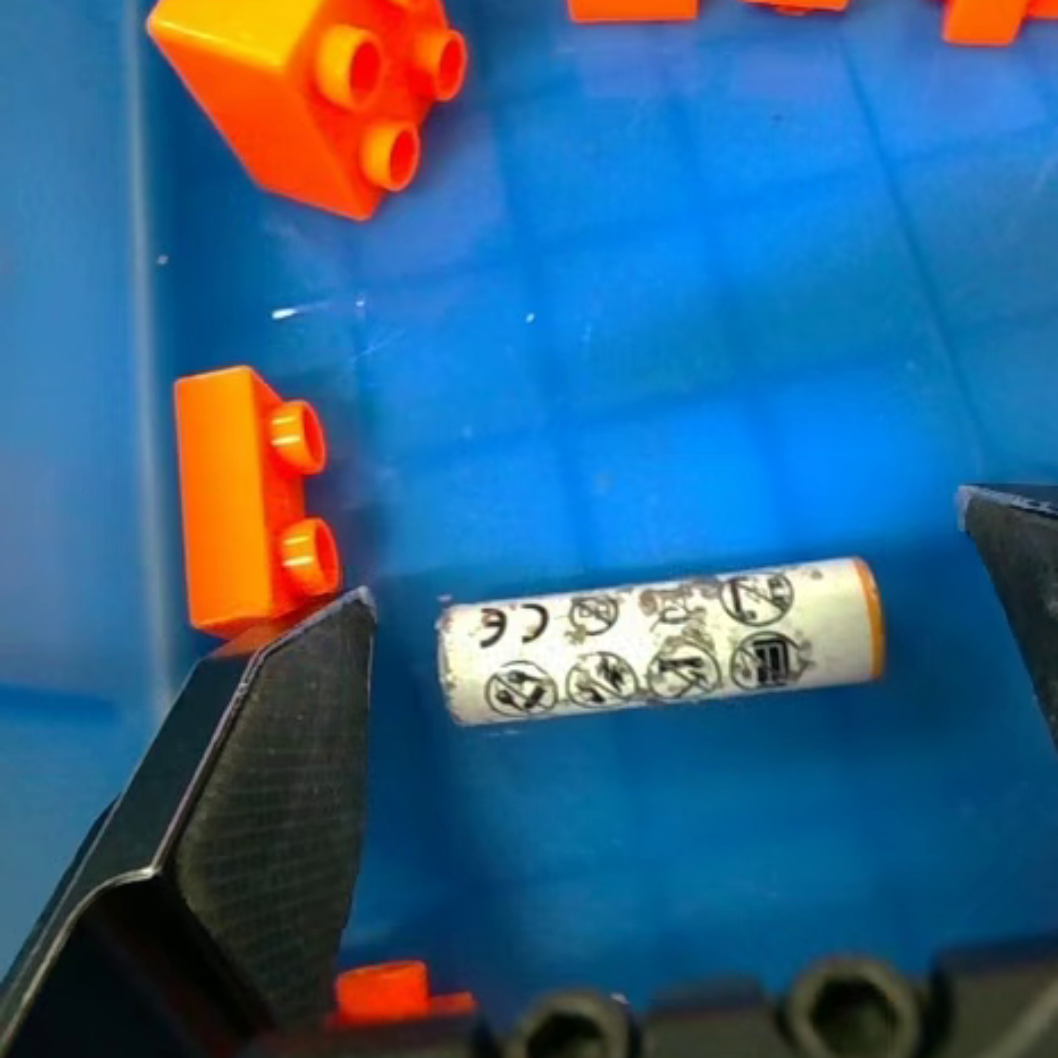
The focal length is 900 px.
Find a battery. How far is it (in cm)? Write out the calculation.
Position in the image: (779, 630)
Edges: (442, 670), (881, 617)
Span in pixels = √((881 - 442)² + (670 - 617)²) = 442 px
Real span ≈ 4.7 cm
Distance from the camera = focal length × real span / span in pixels = 900 × 4.7 / 442 = 9.6 cm
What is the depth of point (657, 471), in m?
0.112
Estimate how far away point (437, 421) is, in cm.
11.6
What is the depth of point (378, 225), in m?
0.123
